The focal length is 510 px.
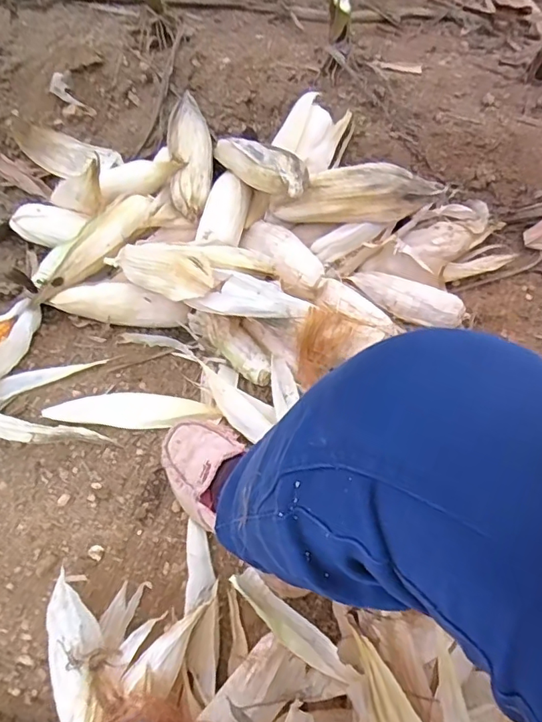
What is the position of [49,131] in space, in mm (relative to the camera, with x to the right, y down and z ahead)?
(-386, -402, 888)

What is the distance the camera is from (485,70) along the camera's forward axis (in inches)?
32.63

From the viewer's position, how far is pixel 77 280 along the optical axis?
0.74 metres

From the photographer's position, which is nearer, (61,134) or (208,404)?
(208,404)

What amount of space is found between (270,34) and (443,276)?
0.64 metres

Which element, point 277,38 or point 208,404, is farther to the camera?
point 277,38

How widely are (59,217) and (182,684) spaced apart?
67.5 centimetres

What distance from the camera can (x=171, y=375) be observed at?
0.70 metres

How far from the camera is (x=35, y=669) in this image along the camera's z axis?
57.0cm

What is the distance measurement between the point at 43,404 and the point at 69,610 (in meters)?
0.28

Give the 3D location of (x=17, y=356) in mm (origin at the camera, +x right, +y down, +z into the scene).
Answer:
(-343, -6, 687)

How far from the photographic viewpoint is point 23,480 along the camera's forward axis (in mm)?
626

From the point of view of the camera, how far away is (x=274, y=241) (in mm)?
715

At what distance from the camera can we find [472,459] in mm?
207

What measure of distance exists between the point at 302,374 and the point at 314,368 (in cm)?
1.9

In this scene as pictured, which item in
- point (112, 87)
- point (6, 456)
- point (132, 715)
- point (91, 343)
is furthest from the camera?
point (112, 87)

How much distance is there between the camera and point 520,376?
0.686ft

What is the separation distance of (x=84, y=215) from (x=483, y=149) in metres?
0.63

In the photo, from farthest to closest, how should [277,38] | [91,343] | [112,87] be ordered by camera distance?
1. [277,38]
2. [112,87]
3. [91,343]

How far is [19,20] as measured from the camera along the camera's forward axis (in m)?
0.99

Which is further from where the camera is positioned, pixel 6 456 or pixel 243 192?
pixel 243 192

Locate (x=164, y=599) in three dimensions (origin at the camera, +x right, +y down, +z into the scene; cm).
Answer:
(-11.6, 26.2, 55.8)

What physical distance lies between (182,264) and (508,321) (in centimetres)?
48.9
